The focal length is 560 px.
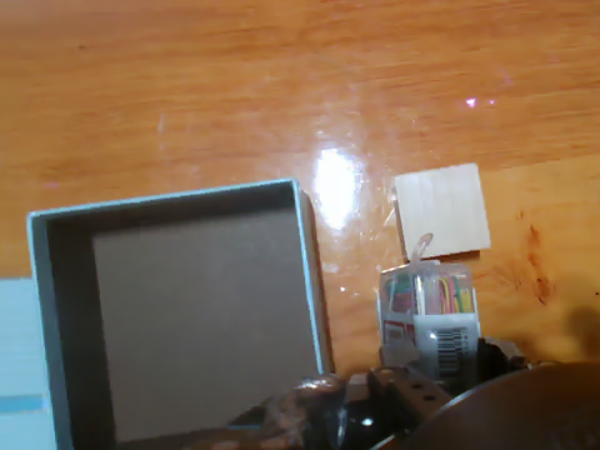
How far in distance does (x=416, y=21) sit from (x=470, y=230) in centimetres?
15.0

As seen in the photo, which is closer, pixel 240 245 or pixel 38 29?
pixel 240 245

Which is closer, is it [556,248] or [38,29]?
[556,248]

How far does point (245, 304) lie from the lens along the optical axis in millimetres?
354

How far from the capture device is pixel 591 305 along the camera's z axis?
351mm

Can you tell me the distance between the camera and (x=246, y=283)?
0.35 m

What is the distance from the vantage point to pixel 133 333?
356mm

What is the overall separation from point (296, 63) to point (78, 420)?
0.25 meters

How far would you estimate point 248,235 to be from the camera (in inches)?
14.07

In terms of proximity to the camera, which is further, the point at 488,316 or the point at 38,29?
the point at 38,29

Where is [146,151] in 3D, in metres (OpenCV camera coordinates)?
(-0.098, -0.047, 0.374)

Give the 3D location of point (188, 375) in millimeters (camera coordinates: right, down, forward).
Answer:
(-68, 92, 352)

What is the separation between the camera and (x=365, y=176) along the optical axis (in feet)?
1.20

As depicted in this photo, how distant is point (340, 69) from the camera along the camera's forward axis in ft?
1.22

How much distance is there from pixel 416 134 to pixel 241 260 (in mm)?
139

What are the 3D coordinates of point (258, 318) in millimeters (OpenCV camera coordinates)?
(-26, 58, 353)

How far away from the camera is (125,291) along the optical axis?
0.36m

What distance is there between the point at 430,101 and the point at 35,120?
254 millimetres

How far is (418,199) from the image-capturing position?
31.9 centimetres

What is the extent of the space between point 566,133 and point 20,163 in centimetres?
35.3

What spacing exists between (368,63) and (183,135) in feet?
0.42
